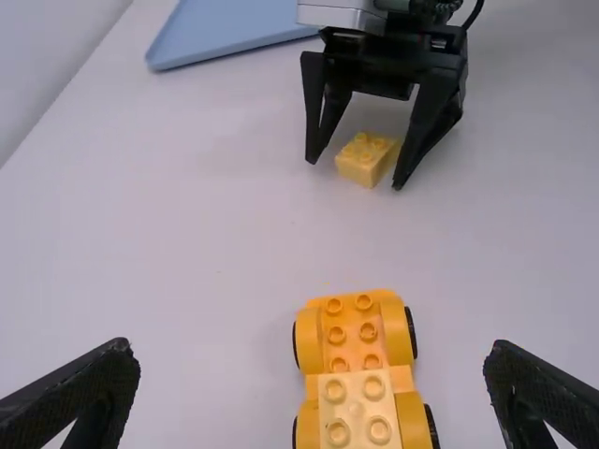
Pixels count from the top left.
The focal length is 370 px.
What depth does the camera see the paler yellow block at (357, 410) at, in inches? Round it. 6 inches
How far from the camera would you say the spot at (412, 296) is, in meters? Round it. 0.21 meters
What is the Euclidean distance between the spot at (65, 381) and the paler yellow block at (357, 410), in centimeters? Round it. 11 centimeters
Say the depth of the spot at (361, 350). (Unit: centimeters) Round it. 18 centimeters
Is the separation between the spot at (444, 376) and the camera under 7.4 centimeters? no
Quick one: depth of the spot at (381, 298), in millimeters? 193 millimeters
